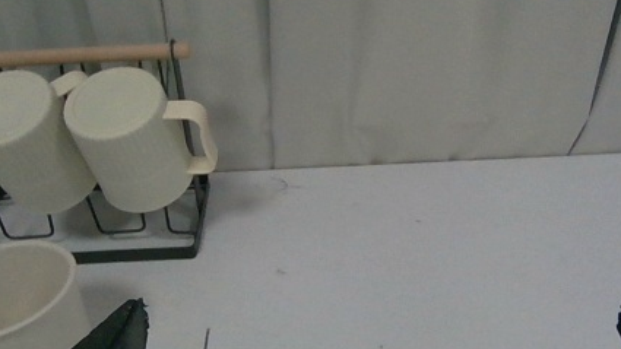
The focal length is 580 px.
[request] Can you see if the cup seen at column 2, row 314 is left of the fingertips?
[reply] yes
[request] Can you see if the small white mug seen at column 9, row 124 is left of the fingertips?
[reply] yes
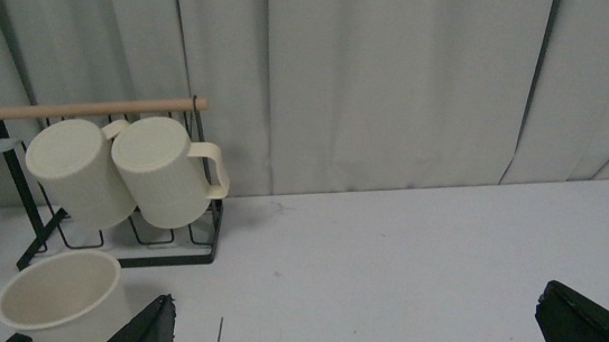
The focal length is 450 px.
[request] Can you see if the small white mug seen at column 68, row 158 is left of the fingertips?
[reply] yes
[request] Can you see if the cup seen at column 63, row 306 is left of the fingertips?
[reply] yes
